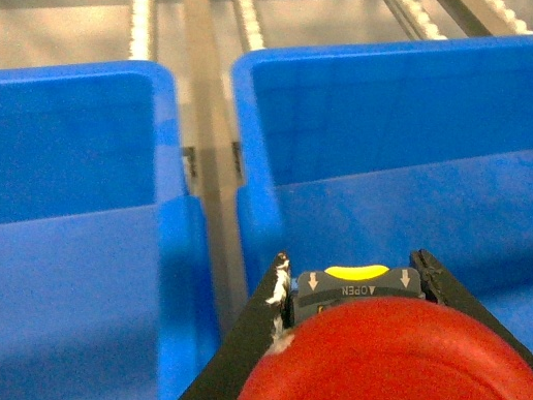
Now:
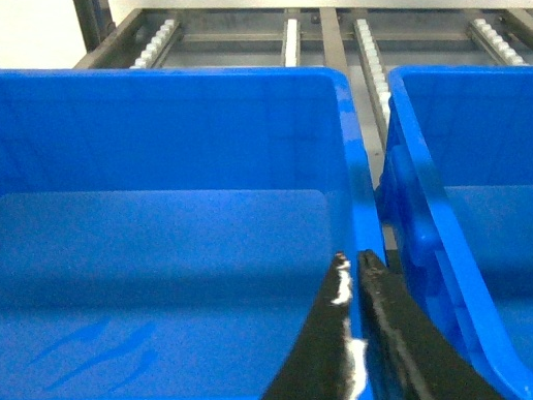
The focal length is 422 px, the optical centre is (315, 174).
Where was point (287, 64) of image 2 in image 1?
[137, 12]
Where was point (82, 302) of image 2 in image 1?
out of view
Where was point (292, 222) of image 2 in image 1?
[139, 254]
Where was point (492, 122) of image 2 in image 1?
[373, 109]
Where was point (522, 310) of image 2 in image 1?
hidden
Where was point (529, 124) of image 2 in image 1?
[416, 107]
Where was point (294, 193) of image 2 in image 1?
[141, 211]
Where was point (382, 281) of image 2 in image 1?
on the gripper
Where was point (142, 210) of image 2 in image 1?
out of view
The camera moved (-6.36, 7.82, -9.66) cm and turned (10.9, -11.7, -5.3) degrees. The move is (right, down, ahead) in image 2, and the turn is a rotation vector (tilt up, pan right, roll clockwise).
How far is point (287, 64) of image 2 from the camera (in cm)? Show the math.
Match in image 1: (137, 12)
Lens distortion: small
Without the rotation = (137, 12) rotated by (-10.9, 11.7, 5.3) degrees = (248, 95)
Disparity in x = 248 - 287 = -39 px
Pixels from centre = 248 - 315 = -67 px
Depth = (focal length × move right - pixels from centre × move ahead) / disparity = (422 × (-6.36) - (-67) × (-9.66)) / (-39) = (-2683.92 - 647.22) / (-39) = -3331.14 / (-39) = 85.4 cm
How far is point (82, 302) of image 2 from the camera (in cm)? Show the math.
Match in image 1: out of view, so can't triangulate
Estimated depth ≈ 40.8 cm
